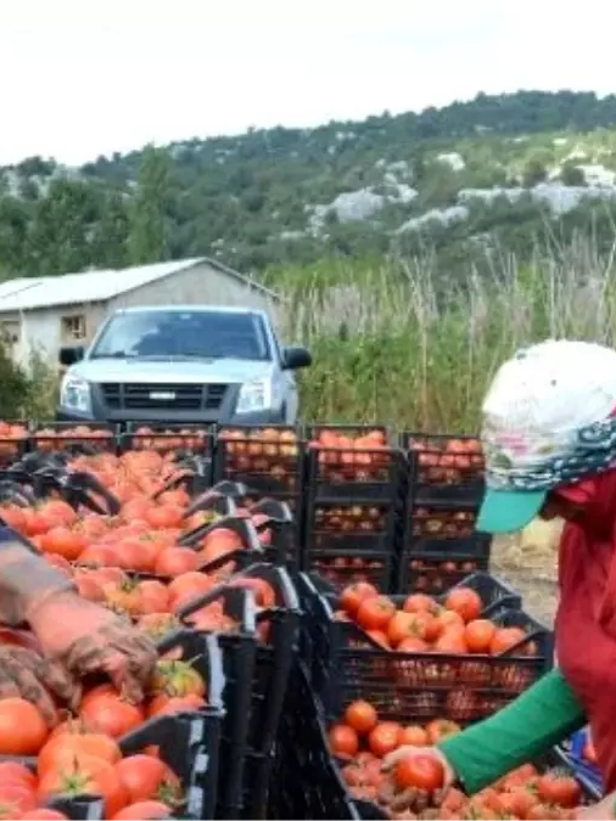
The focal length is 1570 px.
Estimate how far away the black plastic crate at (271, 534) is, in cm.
497.3
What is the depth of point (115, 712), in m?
2.248
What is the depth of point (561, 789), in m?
3.963
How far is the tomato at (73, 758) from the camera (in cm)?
206.6
